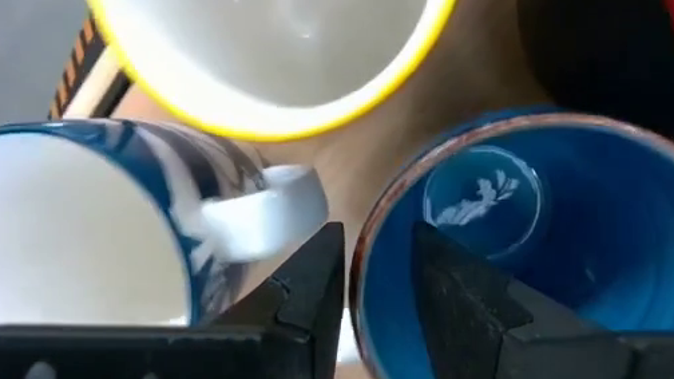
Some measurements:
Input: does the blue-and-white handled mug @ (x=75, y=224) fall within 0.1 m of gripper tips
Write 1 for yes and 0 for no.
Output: 1
